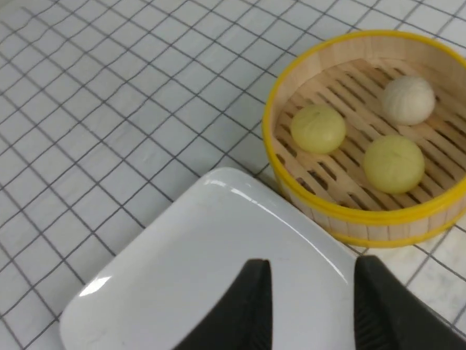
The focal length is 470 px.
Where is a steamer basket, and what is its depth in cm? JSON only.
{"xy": [339, 76], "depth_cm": 54.8}
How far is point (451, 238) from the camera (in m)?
0.455
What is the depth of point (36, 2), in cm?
80.5
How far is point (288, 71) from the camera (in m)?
0.518
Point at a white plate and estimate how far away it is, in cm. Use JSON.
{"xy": [230, 223], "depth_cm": 49.7}
